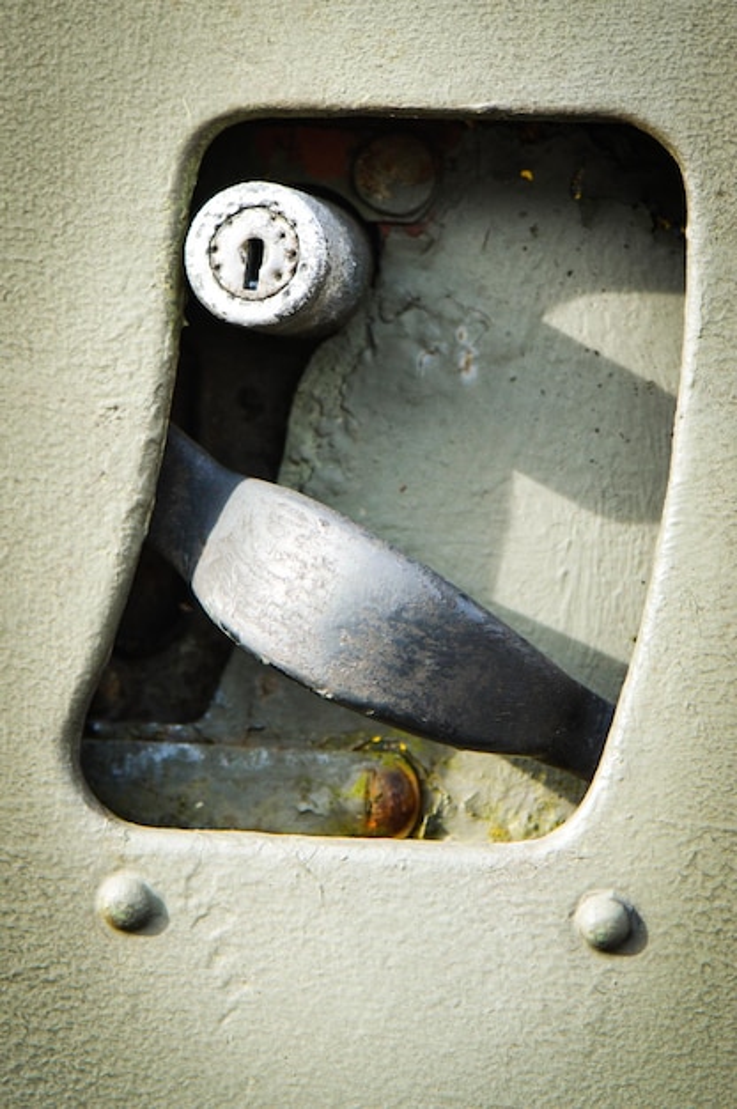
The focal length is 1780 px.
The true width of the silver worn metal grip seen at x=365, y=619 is 2.8 cm.
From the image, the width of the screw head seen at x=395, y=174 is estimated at 1.6 cm.
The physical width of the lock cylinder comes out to 2.6 cm.
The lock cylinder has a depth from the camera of 31.1 cm.
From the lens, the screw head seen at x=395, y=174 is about 35.2 cm away.
